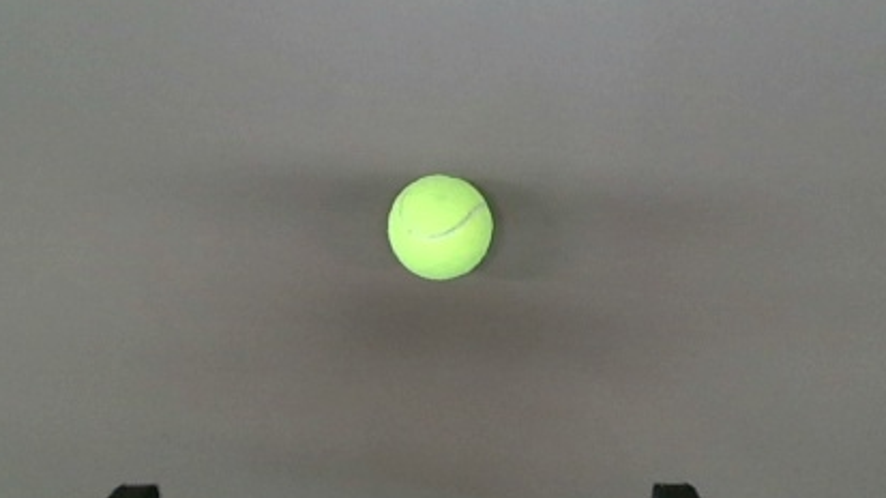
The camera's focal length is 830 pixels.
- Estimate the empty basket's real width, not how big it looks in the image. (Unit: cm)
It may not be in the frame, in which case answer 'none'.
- none
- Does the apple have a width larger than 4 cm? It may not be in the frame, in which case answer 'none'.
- none
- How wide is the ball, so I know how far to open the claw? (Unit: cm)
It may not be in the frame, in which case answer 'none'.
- 6.6 cm
